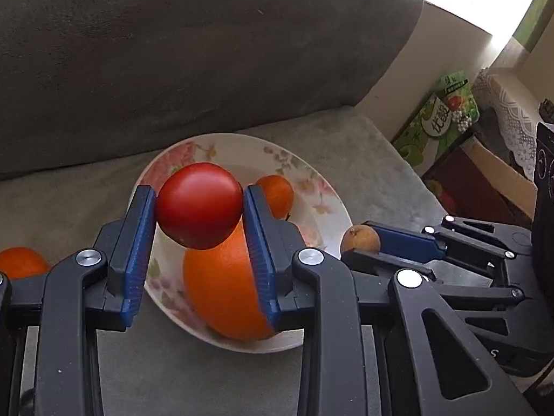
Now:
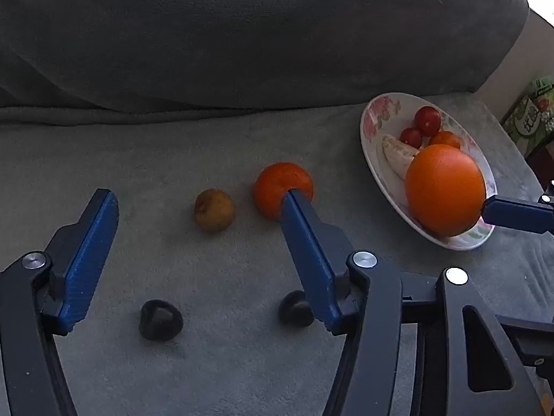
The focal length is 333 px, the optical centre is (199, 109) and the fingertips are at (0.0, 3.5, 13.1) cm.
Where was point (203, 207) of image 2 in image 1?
out of view
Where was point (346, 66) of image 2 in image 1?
[127, 110]
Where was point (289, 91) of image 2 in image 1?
[53, 150]
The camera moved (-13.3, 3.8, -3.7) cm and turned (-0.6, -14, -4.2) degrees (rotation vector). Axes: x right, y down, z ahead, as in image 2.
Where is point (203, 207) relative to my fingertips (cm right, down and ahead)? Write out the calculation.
Match in image 1: out of view, so can't triangulate
Estimated depth ≈ 20.0 cm
Right of the camera ≈ 0.2 cm
Down from the camera ≈ 6.1 cm
Offset = (right, down, depth) - fingertips = (0.2, 6.1, 20.0) - (0.0, 3.5, 13.1) = (0.2, 2.6, 6.9) cm
Between the fingers? no
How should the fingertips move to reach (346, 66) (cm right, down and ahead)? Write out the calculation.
Match in image 1: (127, 110)
Lens distortion: too large to triangulate
Estimated depth ≈ 29.4 cm
Right of the camera ≈ 14.0 cm
Down from the camera ≈ -4.1 cm
Offset = (right, down, depth) - fingertips = (14.0, -4.1, 29.4) - (0.0, 3.5, 13.1) = (14.0, -7.6, 16.3) cm
Between the fingers? no
